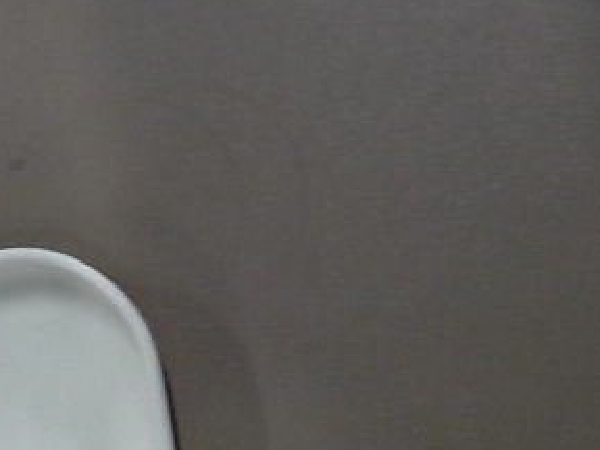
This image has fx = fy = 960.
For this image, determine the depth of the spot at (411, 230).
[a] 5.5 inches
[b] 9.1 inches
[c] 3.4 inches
[b] 9.1 inches
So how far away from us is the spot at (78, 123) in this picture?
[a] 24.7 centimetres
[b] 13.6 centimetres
[a] 24.7 centimetres
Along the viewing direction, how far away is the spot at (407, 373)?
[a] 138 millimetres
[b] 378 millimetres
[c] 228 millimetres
[c] 228 millimetres
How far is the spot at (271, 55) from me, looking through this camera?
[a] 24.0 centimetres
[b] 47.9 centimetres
[a] 24.0 centimetres
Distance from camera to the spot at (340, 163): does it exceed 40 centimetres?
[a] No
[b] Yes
[a] No
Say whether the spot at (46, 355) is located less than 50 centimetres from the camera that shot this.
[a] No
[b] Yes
[b] Yes
